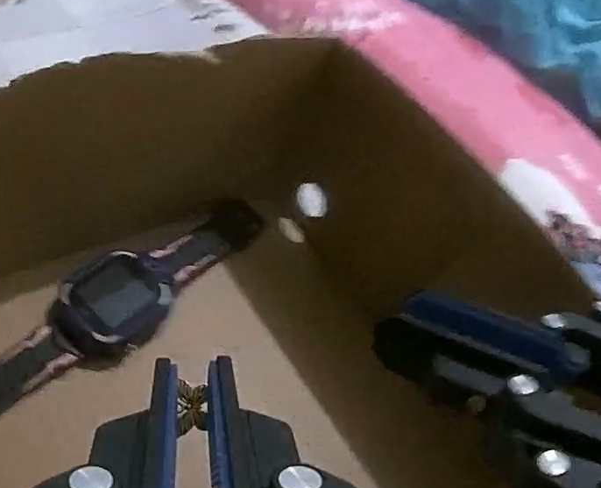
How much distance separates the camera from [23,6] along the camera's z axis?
1.272 feet

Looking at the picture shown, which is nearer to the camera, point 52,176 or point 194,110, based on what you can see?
point 52,176

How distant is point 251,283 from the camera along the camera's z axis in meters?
0.279

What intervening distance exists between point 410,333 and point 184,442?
11.4 centimetres

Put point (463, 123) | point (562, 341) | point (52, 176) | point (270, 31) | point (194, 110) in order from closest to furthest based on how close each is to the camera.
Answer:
point (562, 341), point (52, 176), point (194, 110), point (463, 123), point (270, 31)

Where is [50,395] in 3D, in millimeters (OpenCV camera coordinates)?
(-101, 64, 198)

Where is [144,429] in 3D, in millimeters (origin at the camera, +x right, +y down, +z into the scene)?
(-27, 34, 91)

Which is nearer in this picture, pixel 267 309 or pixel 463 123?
pixel 267 309

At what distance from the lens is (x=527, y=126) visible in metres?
0.495

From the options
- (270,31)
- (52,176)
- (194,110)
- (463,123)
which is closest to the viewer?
(52,176)

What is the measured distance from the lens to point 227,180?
28.1 cm

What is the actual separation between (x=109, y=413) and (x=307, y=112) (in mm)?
178

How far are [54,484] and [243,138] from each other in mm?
214

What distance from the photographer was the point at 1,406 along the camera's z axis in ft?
0.603

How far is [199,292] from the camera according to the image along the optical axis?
26.3 centimetres

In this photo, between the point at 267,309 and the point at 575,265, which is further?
the point at 267,309

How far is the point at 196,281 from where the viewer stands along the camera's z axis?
0.266 m

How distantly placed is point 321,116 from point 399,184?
57 mm

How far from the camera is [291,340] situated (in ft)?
0.872

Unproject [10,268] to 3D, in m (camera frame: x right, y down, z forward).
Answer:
(-0.132, 0.011, 0.221)

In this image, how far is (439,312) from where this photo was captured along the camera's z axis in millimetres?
163

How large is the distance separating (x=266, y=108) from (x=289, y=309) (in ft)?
0.337

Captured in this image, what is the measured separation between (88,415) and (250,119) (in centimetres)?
15.6
